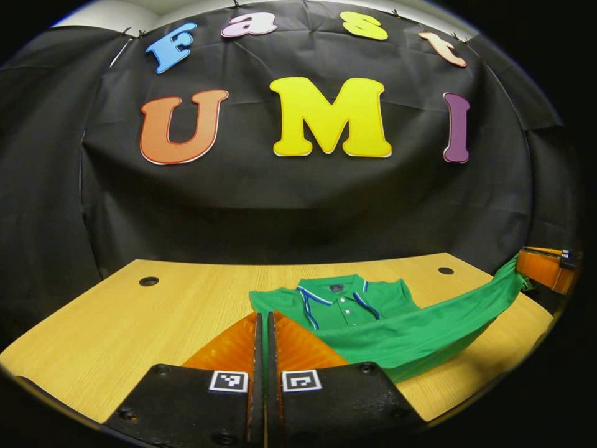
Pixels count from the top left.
At what distance from the camera does the surface at column 430, row 252 appear?

That's 23.7 inches.

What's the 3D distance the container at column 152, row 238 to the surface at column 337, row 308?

I'd need a view that shows the container, and this one doesn't.

Where in the image can you see the wooden table?

column 132, row 336

